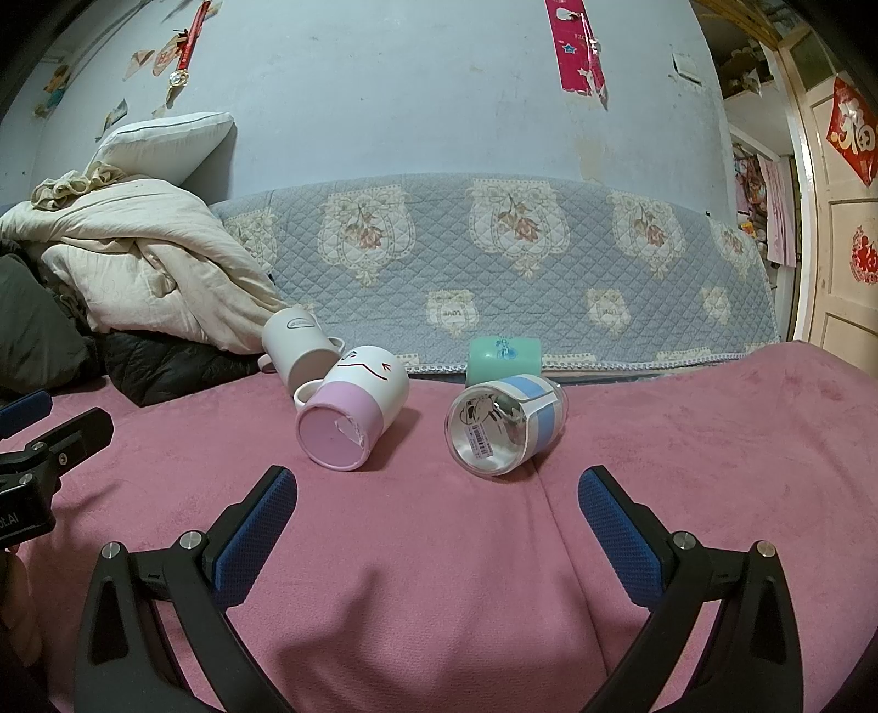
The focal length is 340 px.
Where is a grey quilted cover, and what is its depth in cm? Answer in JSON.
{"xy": [494, 264], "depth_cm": 57.7}
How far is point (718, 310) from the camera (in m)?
0.53
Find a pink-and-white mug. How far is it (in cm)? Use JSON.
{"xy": [352, 414], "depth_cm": 23.4}
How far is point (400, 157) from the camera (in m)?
0.63
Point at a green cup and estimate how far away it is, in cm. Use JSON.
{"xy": [504, 357], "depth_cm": 39.2}
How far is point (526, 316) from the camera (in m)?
0.57
